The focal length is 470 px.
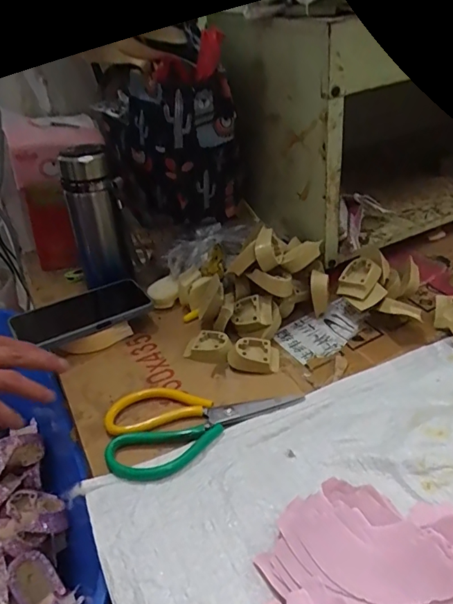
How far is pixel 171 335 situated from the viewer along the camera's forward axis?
1.962 feet

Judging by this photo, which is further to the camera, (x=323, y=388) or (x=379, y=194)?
(x=379, y=194)

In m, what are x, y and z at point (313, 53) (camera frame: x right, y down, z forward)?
(0.087, -0.250, 0.475)

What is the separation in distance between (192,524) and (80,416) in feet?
0.575

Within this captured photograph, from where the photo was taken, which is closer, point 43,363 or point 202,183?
point 43,363

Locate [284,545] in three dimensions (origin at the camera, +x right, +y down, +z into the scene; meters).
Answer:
(0.044, 0.183, 0.355)

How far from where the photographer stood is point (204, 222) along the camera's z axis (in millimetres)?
695

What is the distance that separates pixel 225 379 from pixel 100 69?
1.674ft

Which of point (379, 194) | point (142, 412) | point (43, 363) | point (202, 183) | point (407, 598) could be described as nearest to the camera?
point (407, 598)

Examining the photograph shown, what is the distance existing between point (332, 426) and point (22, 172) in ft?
1.705

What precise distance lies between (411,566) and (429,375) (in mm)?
224

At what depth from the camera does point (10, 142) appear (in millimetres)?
615

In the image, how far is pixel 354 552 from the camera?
1.065 feet

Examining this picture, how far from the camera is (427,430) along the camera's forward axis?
422 millimetres

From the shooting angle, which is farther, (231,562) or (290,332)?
(290,332)

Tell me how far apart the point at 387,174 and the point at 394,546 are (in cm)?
62.5

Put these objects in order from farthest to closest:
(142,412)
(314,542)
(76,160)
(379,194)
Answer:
(379,194) > (76,160) > (142,412) > (314,542)

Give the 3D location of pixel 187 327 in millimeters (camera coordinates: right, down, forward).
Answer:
(-50, 33, 603)

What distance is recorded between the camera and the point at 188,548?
1.205 ft

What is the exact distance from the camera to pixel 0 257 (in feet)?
5.254

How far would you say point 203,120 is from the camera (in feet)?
1.833

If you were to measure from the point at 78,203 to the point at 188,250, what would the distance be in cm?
15.2

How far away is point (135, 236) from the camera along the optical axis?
67.1 centimetres
